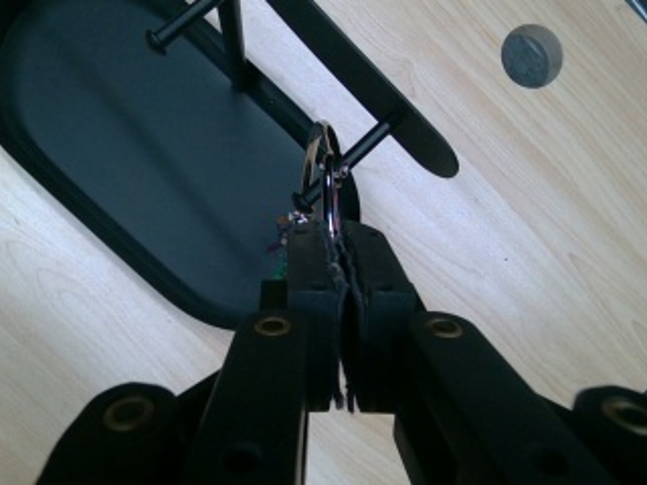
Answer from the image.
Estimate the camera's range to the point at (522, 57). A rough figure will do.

It's 35 centimeters away.

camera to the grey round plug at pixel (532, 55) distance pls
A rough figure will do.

Around 35 centimeters.

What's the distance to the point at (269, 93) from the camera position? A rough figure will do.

32 centimeters from the camera.

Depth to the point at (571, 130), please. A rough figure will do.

Its depth is about 35 centimeters.

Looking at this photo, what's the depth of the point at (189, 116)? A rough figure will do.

Around 31 centimeters.

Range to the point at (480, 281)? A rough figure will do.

Roughly 35 centimeters.

